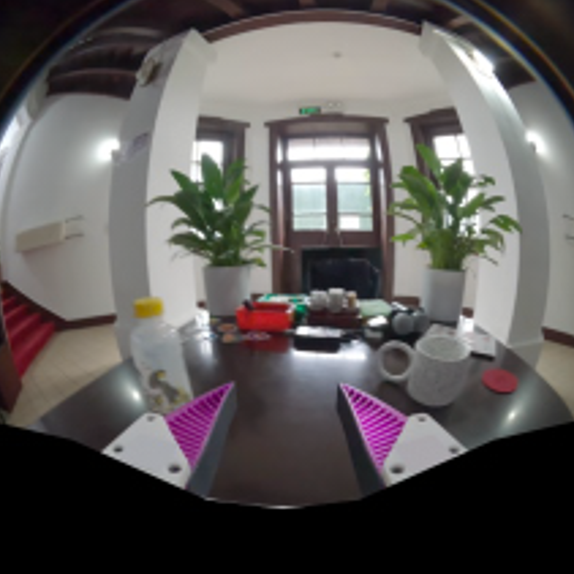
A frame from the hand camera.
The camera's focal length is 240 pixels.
Query: Which is nearer in depth, the doorway seen at 327,194 or the dark round table seen at 284,390?
Result: The dark round table
Query: Which of the white mug seen at 436,368 and the red tray seen at 265,319 is at the greater distance from the camera?
Result: The red tray
Query: Relative to the camera, is the point at 267,107 farther off than the point at 202,357? True or false?
Result: True
Query: Tell me how far into the scene the point at 346,104 sits, measured from the camera.
Result: 3182 mm
Query: For the point at 469,401 and the point at 406,112, whose distance to the camera is larger?
Result: The point at 406,112
Query: Of the two, the point at 278,439 and the point at 365,379, which is closest to the camera?
Result: The point at 278,439
